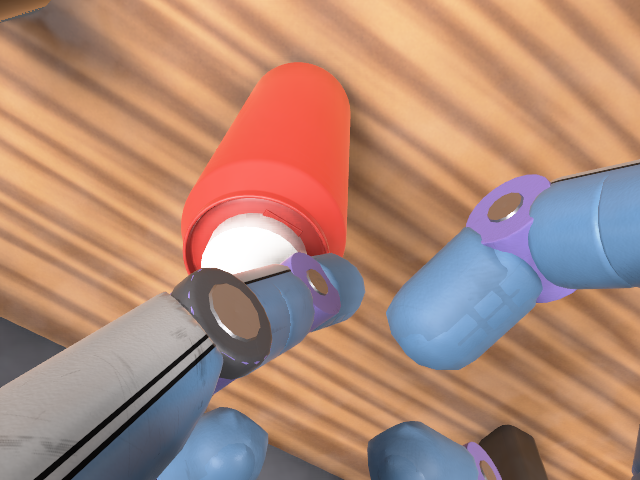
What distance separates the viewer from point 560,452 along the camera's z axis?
0.467 m

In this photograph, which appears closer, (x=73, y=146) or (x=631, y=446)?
(x=73, y=146)

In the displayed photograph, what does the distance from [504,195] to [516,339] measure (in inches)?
12.81

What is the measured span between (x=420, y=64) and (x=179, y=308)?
0.256 metres

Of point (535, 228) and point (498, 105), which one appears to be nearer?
point (535, 228)

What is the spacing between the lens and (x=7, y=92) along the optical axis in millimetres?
327

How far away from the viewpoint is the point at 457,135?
0.326 meters

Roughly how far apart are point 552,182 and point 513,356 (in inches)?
13.48

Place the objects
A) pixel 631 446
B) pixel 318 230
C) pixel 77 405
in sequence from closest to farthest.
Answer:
pixel 77 405
pixel 318 230
pixel 631 446

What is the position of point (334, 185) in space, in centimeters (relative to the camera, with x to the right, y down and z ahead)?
(0.5, -2.0, 19.0)

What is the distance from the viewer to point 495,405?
0.442 meters

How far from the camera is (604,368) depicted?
1.362 feet

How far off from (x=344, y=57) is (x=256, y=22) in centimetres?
5.4

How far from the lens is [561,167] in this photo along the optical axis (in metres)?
0.333

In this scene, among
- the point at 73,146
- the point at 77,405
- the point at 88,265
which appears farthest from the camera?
the point at 88,265

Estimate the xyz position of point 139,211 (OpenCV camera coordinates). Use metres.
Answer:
(-0.125, -0.020, 0.366)

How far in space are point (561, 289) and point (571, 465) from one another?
45.2cm

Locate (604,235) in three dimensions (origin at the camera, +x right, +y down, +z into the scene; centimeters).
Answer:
(4.8, -0.1, 8.8)

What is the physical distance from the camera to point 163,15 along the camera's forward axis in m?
0.299

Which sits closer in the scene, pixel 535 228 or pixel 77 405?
pixel 77 405

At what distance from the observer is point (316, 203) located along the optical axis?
0.571ft

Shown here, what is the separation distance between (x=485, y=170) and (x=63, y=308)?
331 mm

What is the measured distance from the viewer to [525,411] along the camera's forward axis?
44.4cm
